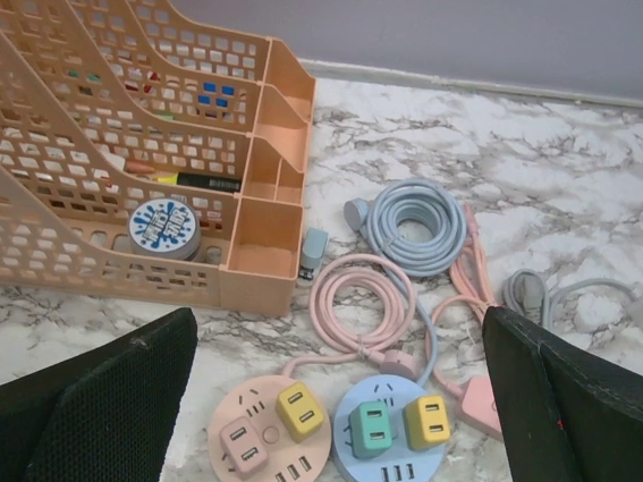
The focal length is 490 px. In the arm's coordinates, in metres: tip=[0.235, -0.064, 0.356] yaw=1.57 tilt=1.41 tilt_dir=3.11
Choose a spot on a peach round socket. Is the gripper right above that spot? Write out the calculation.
Peach round socket: pixel (280, 471)
Going straight down, the gripper lands at: (272, 464)
Error right in the image ≈ 0.008 m
Error up in the image ≈ -0.005 m
Image right, in the arm's axes = (cos(yaw), sin(yaw)) = (cos(1.57), sin(1.57)) = (0.001, 1.000)
Image up, in the arm's axes = (-sin(yaw), cos(yaw)) = (-1.000, 0.001)
Move = error right × image right + error up × image up = 0.008 × (0.001, 1.000) + (-0.005) × (-1.000, 0.001) = (0.005, 0.008) m
Target = tip + move = (0.235, -0.064) + (0.005, 0.008) = (0.240, -0.056) m
Length of the move = √(0.005² + 0.008²) = 0.009 m
Lined up (within 0.02 m)? 0.009 < 0.02, so yes
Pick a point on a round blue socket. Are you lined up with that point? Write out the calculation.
Round blue socket: pixel (390, 474)
Going straight down, the gripper lands at: (272, 464)
Error right in the image ≈ 0.105 m
Error up in the image ≈ -0.006 m
Image right, in the arm's axes = (cos(yaw), sin(yaw)) = (cos(1.57), sin(1.57)) = (0.001, 1.000)
Image up, in the arm's axes = (-sin(yaw), cos(yaw)) = (-1.000, 0.001)
Move = error right × image right + error up × image up = 0.105 × (0.001, 1.000) + (-0.006) × (-1.000, 0.001) = (0.006, 0.105) m
Target = tip + move = (0.235, -0.064) + (0.006, 0.105) = (0.241, 0.041) m
Length of the move = √(0.006² + 0.105²) = 0.105 m
Lined up (within 0.02 m)? 0.105 ≥ 0.02, so no
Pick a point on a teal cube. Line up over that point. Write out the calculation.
Teal cube: pixel (371, 432)
Going straight down, the gripper lands at: (272, 464)
Error right in the image ≈ 0.077 m
Error up in the image ≈ 0.021 m
Image right, in the arm's axes = (cos(yaw), sin(yaw)) = (cos(1.57), sin(1.57)) = (0.001, 1.000)
Image up, in the arm's axes = (-sin(yaw), cos(yaw)) = (-1.000, 0.001)
Move = error right × image right + error up × image up = 0.077 × (0.001, 1.000) + 0.021 × (-1.000, 0.001) = (-0.021, 0.077) m
Target = tip + move = (0.235, -0.064) + (-0.021, 0.077) = (0.214, 0.013) m
Length of the move = √((-0.021)² + 0.077²) = 0.080 m
Lined up to begin with (within 0.02 m)? 0.080 ≥ 0.02, so no
